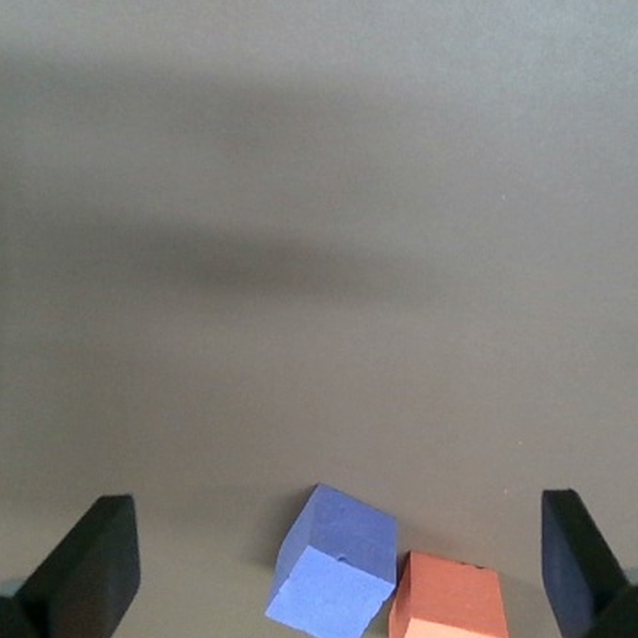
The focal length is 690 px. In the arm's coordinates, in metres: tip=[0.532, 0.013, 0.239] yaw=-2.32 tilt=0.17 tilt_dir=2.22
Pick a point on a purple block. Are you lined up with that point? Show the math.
Purple block: at (336, 566)
Going straight down, the gripper lands at: (374, 236)
Offset right in the image ≈ -0.024 m
Offset up in the image ≈ -0.183 m
Image right, in the arm's axes = (cos(yaw), sin(yaw)) = (cos(-2.32), sin(-2.32)) = (-0.681, -0.732)
Image up, in the arm's axes = (-sin(yaw), cos(yaw)) = (0.732, -0.681)
Move = offset right * image right + offset up * image up = -0.024 * (-0.681, -0.732) + (-0.183) * (0.732, -0.681) = (-0.118, 0.142) m
New position = tip + move = (0.532, 0.013) + (-0.118, 0.142) = (0.414, 0.155) m
Distance to move = sqrt((-0.118)^2 + 0.142^2) = 0.185 m
Lined up (within 0.02 m)? 0.185 >= 0.02, so no
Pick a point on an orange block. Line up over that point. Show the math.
Orange block: at (446, 615)
Going straight down, the gripper lands at: (374, 236)
Offset right in the image ≈ 0.041 m
Offset up in the image ≈ -0.229 m
Image right, in the arm's axes = (cos(yaw), sin(yaw)) = (cos(-2.32), sin(-2.32)) = (-0.681, -0.732)
Image up, in the arm's axes = (-sin(yaw), cos(yaw)) = (0.732, -0.681)
Move = offset right * image right + offset up * image up = 0.041 * (-0.681, -0.732) + (-0.229) * (0.732, -0.681) = (-0.196, 0.126) m
New position = tip + move = (0.532, 0.013) + (-0.196, 0.126) = (0.336, 0.139) m
Distance to move = sqrt((-0.196)^2 + 0.126^2) = 0.233 m
Lined up before moving (within 0.02 m)? 0.233 >= 0.02, so no
